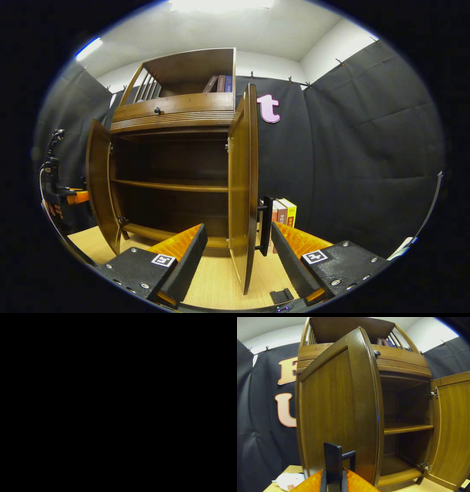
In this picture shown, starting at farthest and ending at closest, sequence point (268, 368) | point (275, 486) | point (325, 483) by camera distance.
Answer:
point (268, 368) → point (275, 486) → point (325, 483)

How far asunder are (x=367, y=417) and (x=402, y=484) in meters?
0.613

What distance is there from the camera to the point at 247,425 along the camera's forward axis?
557 millimetres

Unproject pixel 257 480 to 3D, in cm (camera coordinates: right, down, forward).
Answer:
(-76.9, 70.0, 41.4)

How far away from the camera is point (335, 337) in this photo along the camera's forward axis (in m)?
0.759

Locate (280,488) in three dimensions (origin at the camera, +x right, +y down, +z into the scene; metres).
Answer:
(-0.365, 0.494, 0.306)

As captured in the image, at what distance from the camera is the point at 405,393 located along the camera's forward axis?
0.671 m

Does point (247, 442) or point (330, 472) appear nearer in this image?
point (330, 472)

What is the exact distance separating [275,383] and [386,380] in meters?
0.902

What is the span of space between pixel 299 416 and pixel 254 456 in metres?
0.774

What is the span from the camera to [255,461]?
1.625 feet

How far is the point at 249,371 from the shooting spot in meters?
0.679

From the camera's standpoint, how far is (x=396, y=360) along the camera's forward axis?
40.3 centimetres

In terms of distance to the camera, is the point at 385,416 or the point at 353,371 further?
the point at 385,416

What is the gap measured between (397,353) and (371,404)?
42.4 cm

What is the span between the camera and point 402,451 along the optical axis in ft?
2.212

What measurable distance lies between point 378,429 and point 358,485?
74mm

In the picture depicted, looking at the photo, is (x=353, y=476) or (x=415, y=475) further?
(x=415, y=475)

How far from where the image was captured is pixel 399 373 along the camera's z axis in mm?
397

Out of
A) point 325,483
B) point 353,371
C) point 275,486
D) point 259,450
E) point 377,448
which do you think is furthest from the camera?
point 259,450

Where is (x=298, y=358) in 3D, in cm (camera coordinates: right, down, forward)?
(-19.3, -20.7, 34.3)

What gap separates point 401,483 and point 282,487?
0.661 meters

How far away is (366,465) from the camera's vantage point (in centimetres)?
12.2
